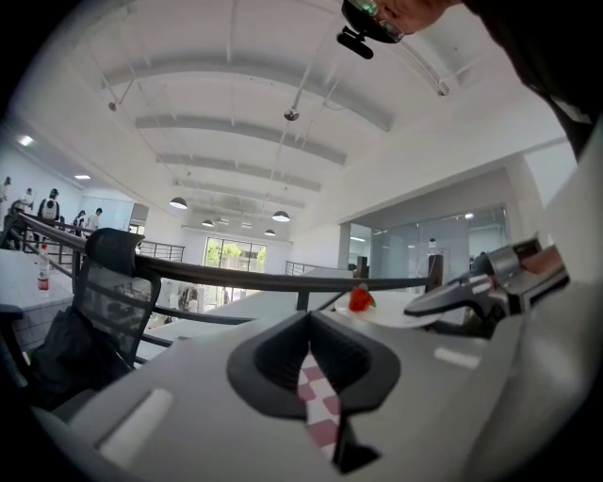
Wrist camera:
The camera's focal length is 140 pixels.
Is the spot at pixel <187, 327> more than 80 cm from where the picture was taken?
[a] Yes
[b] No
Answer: [a] Yes
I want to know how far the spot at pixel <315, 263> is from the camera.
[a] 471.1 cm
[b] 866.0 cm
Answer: [a] 471.1 cm
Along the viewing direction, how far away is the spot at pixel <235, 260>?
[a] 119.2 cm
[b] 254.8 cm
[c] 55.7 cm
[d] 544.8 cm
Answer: [d] 544.8 cm
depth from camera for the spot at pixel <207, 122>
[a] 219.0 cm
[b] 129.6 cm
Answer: [a] 219.0 cm
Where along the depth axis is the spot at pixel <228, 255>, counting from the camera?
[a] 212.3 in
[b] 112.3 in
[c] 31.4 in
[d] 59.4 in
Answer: [a] 212.3 in
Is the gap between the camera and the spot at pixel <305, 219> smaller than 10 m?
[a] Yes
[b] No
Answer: [a] Yes
